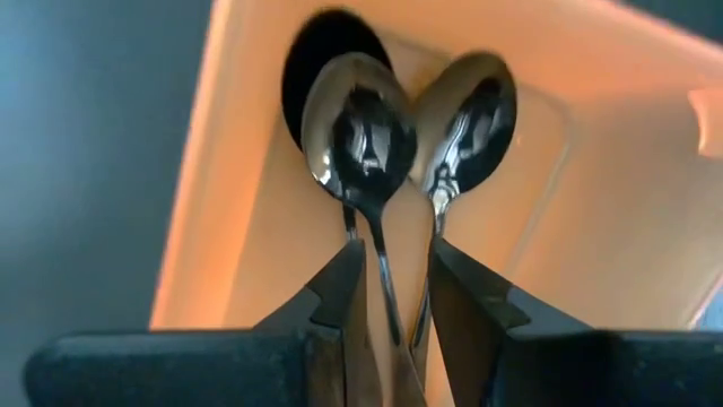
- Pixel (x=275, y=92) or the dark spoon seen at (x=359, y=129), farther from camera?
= pixel (x=275, y=92)
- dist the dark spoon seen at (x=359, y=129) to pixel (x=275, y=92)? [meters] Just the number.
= 0.045
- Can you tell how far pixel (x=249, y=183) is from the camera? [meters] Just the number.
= 0.143
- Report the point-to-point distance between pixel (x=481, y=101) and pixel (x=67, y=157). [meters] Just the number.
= 0.154
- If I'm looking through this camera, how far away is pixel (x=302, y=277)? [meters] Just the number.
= 0.155
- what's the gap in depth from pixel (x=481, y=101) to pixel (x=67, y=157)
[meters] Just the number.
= 0.021
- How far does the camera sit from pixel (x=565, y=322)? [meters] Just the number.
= 0.061
